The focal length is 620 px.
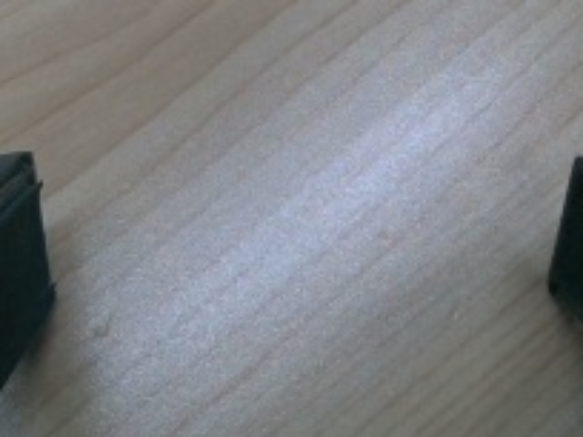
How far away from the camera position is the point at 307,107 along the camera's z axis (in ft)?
0.385

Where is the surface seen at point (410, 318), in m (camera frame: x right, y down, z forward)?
(0.019, 0.016, 0.103)

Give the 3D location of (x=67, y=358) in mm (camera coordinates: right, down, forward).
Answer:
(-35, 22, 96)

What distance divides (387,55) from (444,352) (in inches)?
2.30

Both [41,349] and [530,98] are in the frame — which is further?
[530,98]

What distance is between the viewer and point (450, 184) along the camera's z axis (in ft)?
0.373

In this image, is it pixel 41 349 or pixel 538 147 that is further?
pixel 538 147

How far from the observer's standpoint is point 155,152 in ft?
0.365

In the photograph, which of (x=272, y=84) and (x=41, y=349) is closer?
(x=41, y=349)

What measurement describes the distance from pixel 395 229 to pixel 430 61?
0.122 ft

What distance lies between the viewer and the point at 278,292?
0.103 m

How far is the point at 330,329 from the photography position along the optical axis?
0.334ft

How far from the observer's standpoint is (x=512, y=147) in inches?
4.63

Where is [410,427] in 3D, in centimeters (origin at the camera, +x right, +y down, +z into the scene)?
(1.8, 3.2, 9.7)

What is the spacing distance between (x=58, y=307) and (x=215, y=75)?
0.052m

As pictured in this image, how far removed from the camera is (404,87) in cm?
12.1

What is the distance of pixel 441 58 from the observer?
12.4 cm

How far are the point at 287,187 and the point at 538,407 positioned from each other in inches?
2.13

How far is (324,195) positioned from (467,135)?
0.099ft

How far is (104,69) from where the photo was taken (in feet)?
0.384
